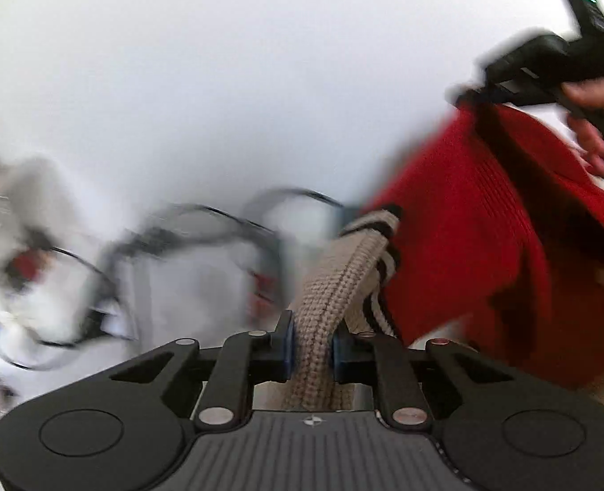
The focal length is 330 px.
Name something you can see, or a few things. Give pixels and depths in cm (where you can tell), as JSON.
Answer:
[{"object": "plain white wall", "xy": [243, 80], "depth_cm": 37.9}, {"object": "beige cuff", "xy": [336, 285]}, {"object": "knit sweater", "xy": [510, 249]}]

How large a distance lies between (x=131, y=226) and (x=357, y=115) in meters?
0.39

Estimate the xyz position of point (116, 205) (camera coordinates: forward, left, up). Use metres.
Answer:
(0.484, 0.300, 0.063)

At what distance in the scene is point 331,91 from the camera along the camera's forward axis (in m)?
0.39

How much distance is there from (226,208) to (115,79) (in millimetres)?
256

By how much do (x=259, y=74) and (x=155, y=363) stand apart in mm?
381

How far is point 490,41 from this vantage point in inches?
13.32

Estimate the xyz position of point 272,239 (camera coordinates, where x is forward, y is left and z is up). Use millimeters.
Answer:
(486, 42, 9)

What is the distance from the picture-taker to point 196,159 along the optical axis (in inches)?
17.64

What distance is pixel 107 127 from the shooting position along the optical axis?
15.57 inches

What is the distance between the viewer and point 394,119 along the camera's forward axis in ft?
1.38

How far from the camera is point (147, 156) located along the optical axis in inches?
17.20

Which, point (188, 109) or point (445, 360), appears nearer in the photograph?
point (445, 360)

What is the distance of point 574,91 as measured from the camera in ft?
0.59

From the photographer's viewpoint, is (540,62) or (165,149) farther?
(165,149)

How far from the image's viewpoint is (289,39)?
34.8 centimetres

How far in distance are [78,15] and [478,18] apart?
0.52m

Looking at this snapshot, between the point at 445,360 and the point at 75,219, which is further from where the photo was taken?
the point at 75,219
